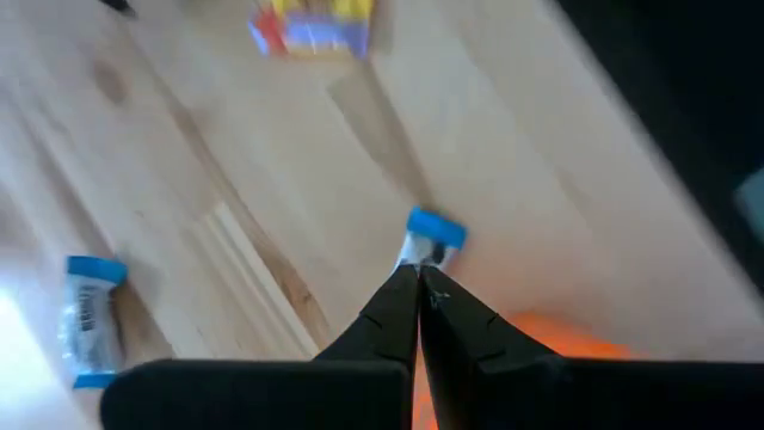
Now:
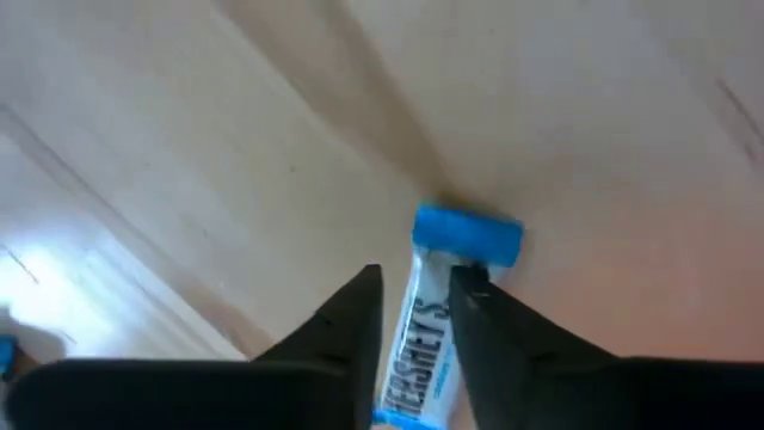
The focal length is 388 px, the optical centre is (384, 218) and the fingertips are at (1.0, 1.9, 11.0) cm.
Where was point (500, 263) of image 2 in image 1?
[454, 246]
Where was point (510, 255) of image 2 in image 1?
[459, 242]
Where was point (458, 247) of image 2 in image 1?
[432, 235]
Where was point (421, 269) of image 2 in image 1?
[409, 242]
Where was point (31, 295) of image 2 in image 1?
[151, 239]
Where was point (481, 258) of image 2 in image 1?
[443, 242]
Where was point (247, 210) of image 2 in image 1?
[316, 202]
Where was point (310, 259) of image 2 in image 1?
[347, 237]
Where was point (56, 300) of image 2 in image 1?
[167, 245]
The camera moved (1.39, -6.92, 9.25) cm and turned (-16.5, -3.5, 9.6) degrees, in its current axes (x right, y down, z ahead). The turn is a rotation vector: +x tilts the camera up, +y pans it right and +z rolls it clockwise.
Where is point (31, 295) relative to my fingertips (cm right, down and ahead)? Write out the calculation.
Match in image 1: (151, 239)
Lens distortion: small
Corrected for the turn = (151, 239) rotated by (16.5, 3.5, -9.6) degrees = (177, 164)
Disparity in x = 177 − 31 = 146 px
Pixels from centre = 177 − 384 = -207 px
Depth = (focal length × move right − pixels from centre × move ahead) ÷ disparity = (388 × 1.39 − (-207) × 9.25) ÷ 146 = (539.32 − (-1914.75)) ÷ 146 = 2454.07 ÷ 146 = 16.8 cm
Right of the camera ≈ -15.5 cm
Down from the camera ≈ 3.4 cm
Offset = (right, down, depth) − fingertips = (-15.5, 3.4, 16.8) − (1.0, 1.9, 11.0) = (-16.5, 1.5, 5.8) cm
Is that point where the fingertips would close? no
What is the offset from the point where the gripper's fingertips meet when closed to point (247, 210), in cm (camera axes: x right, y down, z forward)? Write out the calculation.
Match in image 1: (316, 202)
Lens distortion: small
Corrected for the turn = (316, 202) rotated by (16.5, 3.5, -9.6) degrees = (326, 97)
Disparity in y = 97 − 210 = -113 px
Pixels from centre = 97 − 218 = -121 px
Depth = (focal length × move down − pixels from centre × move ahead) ÷ disparity = (388 × (-6.92) − (-121) × 9.25) ÷ (-113) = (-2684.96 − (-1119.25)) ÷ (-113) = -1565.71 ÷ (-113) = 13.9 cm
Right of the camera = (x − centre x) × depth ÷ focal length = (247 − 384) × 13.9 ÷ 388 = -4.9 cm
Down from the camera = (y − centre y) × depth ÷ focal length = (210 − 218) × 13.9 ÷ 388 = -0.3 cm
Offset = (right, down, depth) − fingertips = (-4.9, -0.3, 13.9) − (1.0, 1.9, 11.0) = (-5.9, -2.2, 2.9) cm
Is that point where the fingertips would close? no
